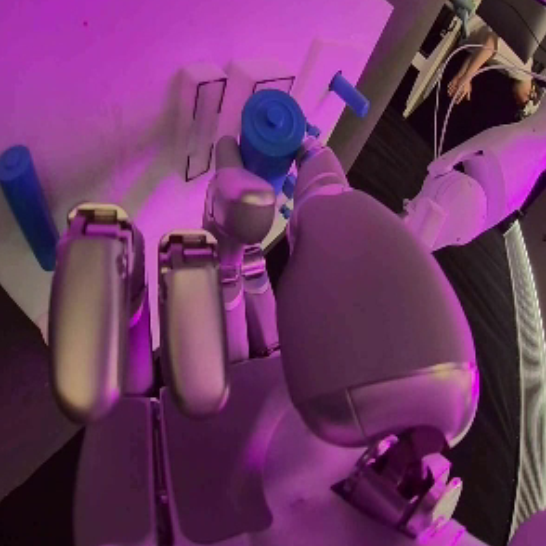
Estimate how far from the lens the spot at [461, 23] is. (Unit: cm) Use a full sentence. Along the camera's viewing axis, the spot at [461, 23] is 80.1 centimeters out.
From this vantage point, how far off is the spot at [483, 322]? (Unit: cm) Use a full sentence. In camera coordinates, the spot at [483, 322] has a depth of 135.7 centimeters.
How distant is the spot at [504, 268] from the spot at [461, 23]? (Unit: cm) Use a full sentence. A string stretched from the spot at [461, 23] to the spot at [504, 268] would measure 190.1 centimeters.
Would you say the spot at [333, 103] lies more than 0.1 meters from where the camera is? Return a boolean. true
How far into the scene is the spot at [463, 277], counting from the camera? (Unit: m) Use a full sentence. The spot at [463, 277] has a depth from the camera of 1.449 meters.
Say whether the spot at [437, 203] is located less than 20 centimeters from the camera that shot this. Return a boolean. false
